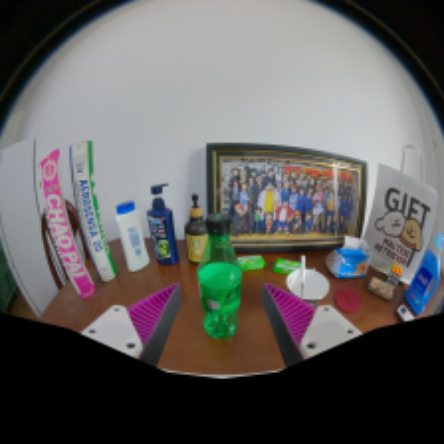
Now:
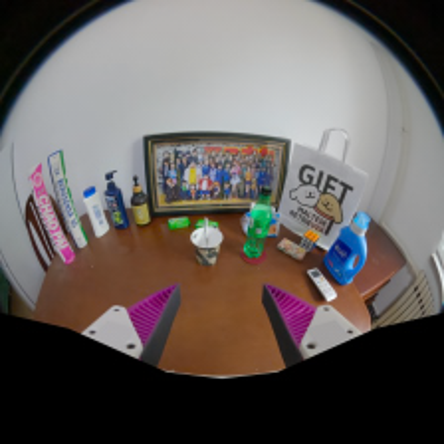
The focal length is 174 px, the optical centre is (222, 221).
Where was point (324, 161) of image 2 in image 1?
[406, 182]
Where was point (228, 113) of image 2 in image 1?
[305, 129]
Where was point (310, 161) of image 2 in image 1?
[394, 183]
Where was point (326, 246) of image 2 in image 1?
[406, 280]
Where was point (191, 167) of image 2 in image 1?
[267, 190]
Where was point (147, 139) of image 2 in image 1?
[211, 149]
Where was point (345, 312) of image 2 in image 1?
out of view
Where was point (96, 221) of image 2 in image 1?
[131, 249]
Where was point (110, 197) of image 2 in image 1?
[155, 219]
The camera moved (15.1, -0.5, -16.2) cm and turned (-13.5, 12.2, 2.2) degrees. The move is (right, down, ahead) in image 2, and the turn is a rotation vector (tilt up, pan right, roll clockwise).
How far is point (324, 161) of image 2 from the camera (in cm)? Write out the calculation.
In image 1: (406, 182)
Lens distortion: too large to triangulate
Depth by eye ~ 50.3 cm
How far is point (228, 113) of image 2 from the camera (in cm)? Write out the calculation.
In image 1: (305, 129)
Lens distortion: too large to triangulate
Depth by eye ~ 62.4 cm
